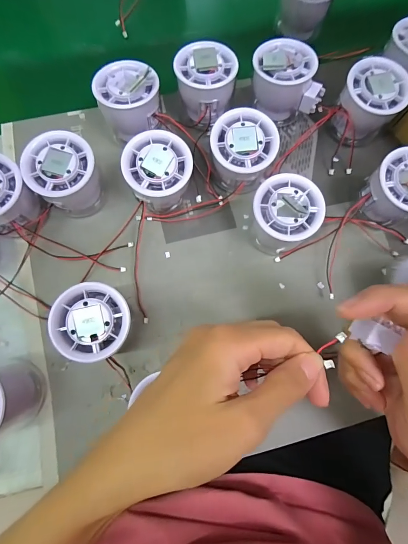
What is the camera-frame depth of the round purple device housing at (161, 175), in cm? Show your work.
Edges: (158, 130), (158, 211)
Actual size across the view: about 7.4 cm
Size in pixels = 211 - 130 = 81 px
Focal length: about 310 px
Distance from the camera = focal length * actual size / size in pixels = 310 * 7.4 / 81 = 28.3 cm
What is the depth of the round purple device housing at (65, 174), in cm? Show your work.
Edges: (69, 131), (70, 215)
Actual size across the view: about 7.5 cm
Size in pixels = sqrt((70 - 69)^2 + (215 - 131)^2) = 84 px
Distance from the camera = focal length * actual size / size in pixels = 310 * 7.5 / 84 = 27.7 cm
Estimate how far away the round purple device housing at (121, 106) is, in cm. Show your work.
Edges: (125, 60), (125, 142)
Actual size across the view: about 7.8 cm
Size in pixels = 142 - 60 = 82 px
Distance from the camera = focal length * actual size / size in pixels = 310 * 7.8 / 82 = 29.5 cm
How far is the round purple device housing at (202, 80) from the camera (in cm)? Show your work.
Edges: (207, 40), (207, 130)
Actual size across the view: about 8.6 cm
Size in pixels = 130 - 40 = 90 px
Distance from the camera = focal length * actual size / size in pixels = 310 * 8.6 / 90 = 29.6 cm
